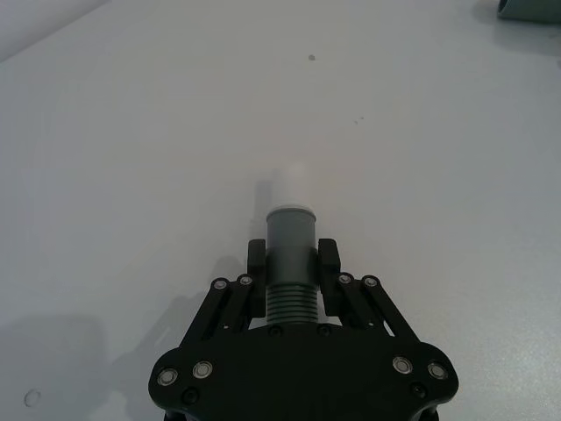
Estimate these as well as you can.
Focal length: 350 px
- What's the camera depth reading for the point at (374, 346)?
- 104 millimeters
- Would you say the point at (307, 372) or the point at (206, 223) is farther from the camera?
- The point at (206, 223)
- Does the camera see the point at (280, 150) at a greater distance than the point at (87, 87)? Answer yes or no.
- No
